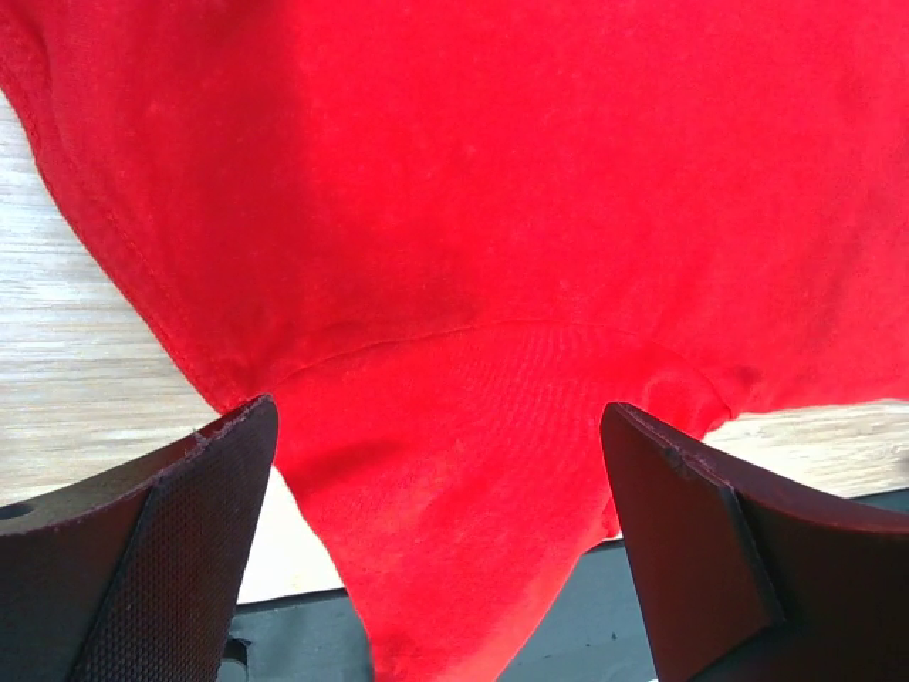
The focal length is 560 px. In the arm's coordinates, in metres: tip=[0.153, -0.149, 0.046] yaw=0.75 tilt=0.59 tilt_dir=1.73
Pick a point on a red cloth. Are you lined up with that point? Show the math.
Red cloth: pixel (452, 226)
Going straight down, the gripper lands at: (404, 359)
Offset right in the picture ≈ 0.016 m
Offset up in the picture ≈ 0.042 m
Picture right, in the arm's axes = (cos(yaw), sin(yaw)) = (cos(0.75), sin(0.75)) = (0.732, 0.682)
Picture up, in the arm's axes = (-sin(yaw), cos(yaw)) = (-0.682, 0.732)
Move = offset right · picture right + offset up · picture up = 0.016 · (0.732, 0.682) + 0.042 · (-0.682, 0.732) = (-0.017, 0.042) m
Goal = tip + move = (0.153, -0.149) + (-0.017, 0.042) = (0.136, -0.107) m
Length of the move = √((-0.017)² + 0.042²) = 0.045 m
Lined up (within 0.02 m)? 0.045 ≥ 0.02, so no
